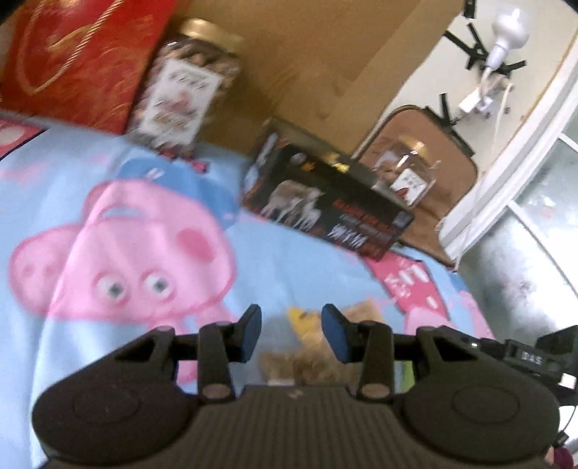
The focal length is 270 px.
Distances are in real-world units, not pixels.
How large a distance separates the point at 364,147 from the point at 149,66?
1.320 feet

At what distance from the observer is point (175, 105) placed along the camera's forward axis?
0.748ft

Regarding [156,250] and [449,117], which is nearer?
[156,250]

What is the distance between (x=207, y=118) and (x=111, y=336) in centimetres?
24.0

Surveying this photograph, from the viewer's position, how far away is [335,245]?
311 millimetres

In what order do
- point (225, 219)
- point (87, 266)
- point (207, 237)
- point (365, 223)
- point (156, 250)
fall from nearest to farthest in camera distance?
point (87, 266), point (156, 250), point (207, 237), point (225, 219), point (365, 223)

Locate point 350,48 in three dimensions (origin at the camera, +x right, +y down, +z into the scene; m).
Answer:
(0.089, -0.319, 0.337)

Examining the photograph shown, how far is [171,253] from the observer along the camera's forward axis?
17.1 cm

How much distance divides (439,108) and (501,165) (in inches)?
12.07

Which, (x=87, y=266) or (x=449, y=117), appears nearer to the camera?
(x=87, y=266)

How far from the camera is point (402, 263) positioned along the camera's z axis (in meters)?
0.400

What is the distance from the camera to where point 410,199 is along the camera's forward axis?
439mm

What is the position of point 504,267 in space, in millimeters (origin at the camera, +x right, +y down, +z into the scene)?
(537, 53, 537)

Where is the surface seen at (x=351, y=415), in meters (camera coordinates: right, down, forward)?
(0.013, 0.038, 0.051)

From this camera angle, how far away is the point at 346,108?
420 millimetres

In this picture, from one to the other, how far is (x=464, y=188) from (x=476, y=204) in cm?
6.5

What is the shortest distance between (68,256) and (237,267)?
0.406 feet

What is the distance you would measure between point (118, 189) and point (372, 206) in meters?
0.253

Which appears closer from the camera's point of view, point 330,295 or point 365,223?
point 330,295

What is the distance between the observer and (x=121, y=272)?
0.449ft

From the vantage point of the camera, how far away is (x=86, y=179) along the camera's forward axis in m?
0.165

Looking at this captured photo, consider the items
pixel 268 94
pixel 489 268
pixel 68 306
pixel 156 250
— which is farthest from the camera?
pixel 489 268

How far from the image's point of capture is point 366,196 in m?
0.278
